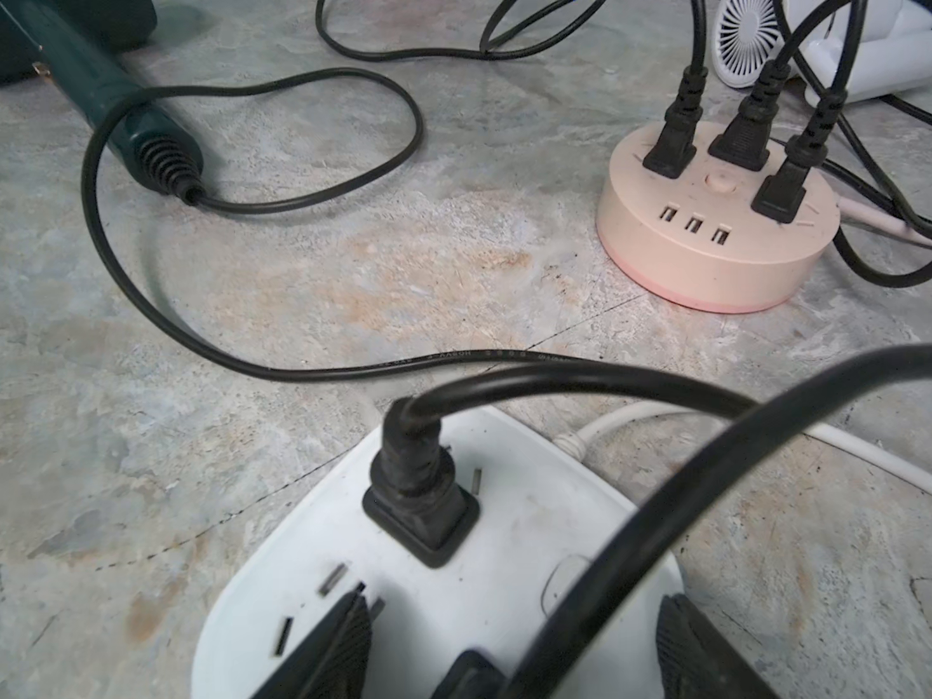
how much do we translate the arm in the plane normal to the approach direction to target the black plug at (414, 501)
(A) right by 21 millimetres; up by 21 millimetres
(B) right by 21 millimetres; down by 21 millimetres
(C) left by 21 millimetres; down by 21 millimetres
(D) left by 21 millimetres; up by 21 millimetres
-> D
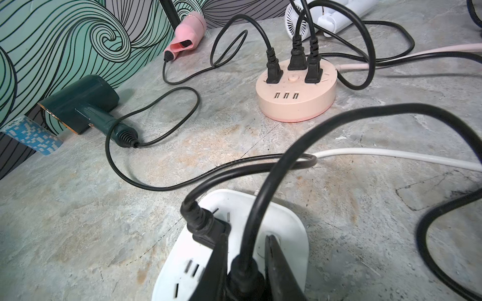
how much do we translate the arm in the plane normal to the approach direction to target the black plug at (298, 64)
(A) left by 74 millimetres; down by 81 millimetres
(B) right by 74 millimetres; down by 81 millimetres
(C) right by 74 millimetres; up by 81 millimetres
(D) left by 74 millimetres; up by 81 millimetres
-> C
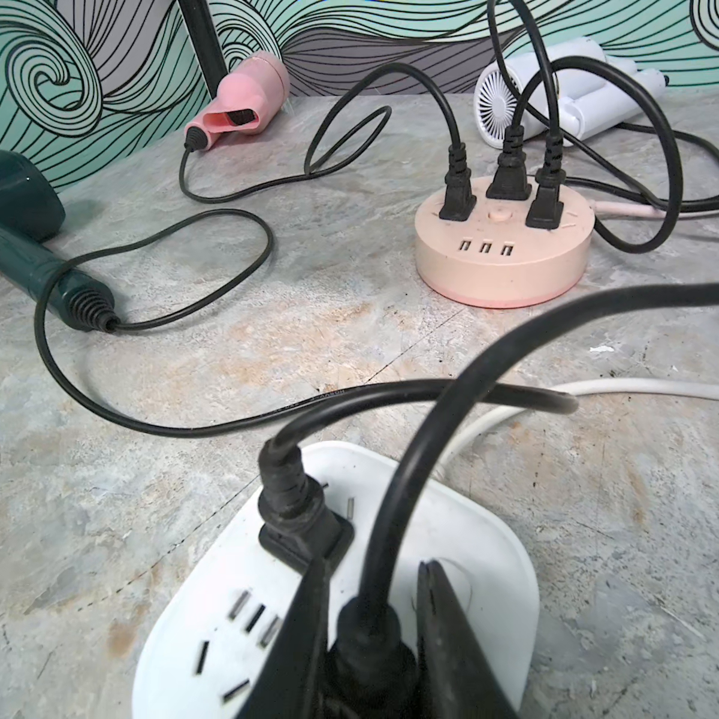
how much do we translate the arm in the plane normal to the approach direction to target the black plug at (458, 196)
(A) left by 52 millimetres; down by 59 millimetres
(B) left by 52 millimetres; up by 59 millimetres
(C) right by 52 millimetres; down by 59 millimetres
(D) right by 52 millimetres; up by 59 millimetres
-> D
